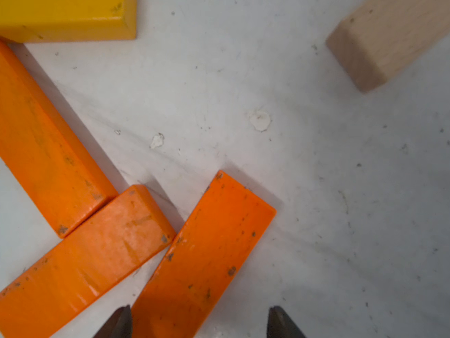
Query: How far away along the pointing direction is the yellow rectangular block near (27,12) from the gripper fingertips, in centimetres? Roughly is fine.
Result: 5 cm
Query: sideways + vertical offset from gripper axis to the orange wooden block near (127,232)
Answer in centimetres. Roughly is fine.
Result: Left 3 cm / up 3 cm
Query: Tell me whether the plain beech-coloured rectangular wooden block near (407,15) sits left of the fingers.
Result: No
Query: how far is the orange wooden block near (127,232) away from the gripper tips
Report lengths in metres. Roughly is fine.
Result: 0.05 m
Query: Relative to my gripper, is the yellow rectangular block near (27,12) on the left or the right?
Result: Left
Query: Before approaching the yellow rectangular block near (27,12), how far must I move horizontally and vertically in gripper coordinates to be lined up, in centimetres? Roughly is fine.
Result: Left 7 cm / up 11 cm
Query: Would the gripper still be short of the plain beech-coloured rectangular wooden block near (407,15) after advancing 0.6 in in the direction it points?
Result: Yes
